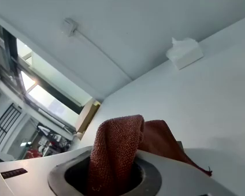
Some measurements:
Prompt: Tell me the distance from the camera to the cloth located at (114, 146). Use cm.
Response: 7.2 centimeters

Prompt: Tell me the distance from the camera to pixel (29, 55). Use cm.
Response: 104.2 centimeters

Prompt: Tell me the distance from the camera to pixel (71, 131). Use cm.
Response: 291.7 centimeters

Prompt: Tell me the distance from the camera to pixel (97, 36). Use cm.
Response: 40.0 centimeters

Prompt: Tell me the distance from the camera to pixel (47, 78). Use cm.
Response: 116.1 centimeters

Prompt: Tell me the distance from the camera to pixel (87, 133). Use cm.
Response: 48.8 centimeters

